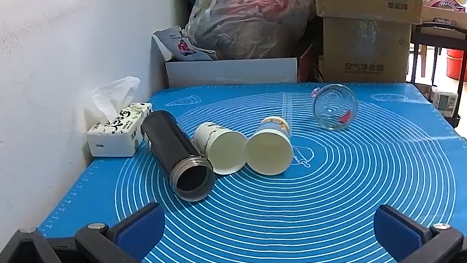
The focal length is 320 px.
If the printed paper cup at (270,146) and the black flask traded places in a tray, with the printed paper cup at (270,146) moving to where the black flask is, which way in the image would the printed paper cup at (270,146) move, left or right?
Left.
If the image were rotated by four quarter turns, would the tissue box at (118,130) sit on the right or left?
Left.
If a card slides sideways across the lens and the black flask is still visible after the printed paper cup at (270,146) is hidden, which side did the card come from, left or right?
Right.
